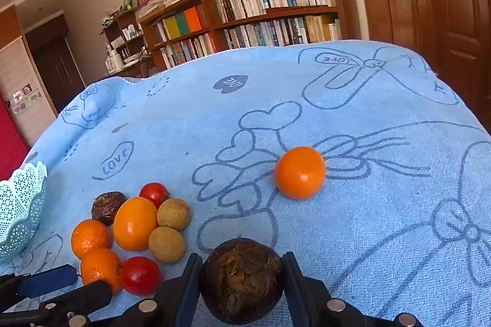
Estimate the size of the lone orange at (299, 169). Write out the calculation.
Actual span ≈ 4.0 cm
Edges: (299, 146), (299, 200)
Span in the image = 200 - 146 = 54 px
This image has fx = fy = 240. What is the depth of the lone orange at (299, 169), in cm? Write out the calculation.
Depth = focal length * actual span / span in the image = 240 * 4.0 / 54 = 17.8 cm
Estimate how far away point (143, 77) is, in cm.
179.6
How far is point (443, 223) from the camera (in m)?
0.127
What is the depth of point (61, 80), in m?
3.796
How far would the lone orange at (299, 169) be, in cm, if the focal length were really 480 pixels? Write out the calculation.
Depth = focal length * actual span / span in the image = 480 * 4.0 / 54 = 35.6 cm
